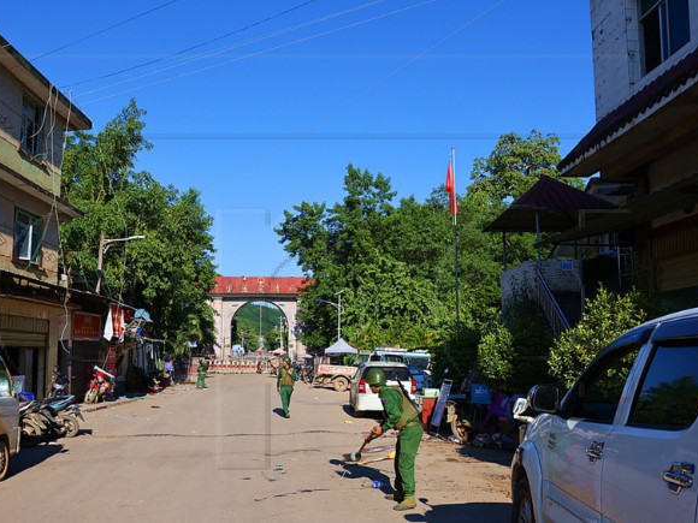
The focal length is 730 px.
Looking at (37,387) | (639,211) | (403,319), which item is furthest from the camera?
(403,319)

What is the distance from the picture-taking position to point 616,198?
61.0ft

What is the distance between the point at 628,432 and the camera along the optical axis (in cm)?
397

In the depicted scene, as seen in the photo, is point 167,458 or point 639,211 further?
point 167,458

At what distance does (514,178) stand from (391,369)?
4056 cm

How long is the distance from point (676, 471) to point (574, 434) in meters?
1.49

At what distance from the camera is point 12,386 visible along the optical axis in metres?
11.4

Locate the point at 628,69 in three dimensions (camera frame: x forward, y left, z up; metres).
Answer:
(13.05, -4.90, 3.38)

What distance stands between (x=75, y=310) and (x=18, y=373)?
4.68 metres

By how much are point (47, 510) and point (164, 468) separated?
3.43 meters

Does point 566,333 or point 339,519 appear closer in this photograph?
point 339,519

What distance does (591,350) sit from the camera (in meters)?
10.7

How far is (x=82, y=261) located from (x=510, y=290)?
19830mm

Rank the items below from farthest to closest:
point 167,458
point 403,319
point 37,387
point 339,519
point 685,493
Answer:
point 403,319 > point 37,387 > point 167,458 > point 339,519 > point 685,493

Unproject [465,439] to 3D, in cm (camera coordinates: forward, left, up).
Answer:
(1543, -243, -374)

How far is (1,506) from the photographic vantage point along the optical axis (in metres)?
8.49

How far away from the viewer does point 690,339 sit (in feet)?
12.2

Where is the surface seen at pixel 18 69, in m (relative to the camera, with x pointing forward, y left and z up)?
(19.57, 9.09, 5.30)

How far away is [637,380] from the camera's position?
4.17 metres

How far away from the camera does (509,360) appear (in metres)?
14.6

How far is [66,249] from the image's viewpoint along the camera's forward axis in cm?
3215

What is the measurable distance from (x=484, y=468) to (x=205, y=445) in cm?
578

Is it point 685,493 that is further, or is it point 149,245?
point 149,245
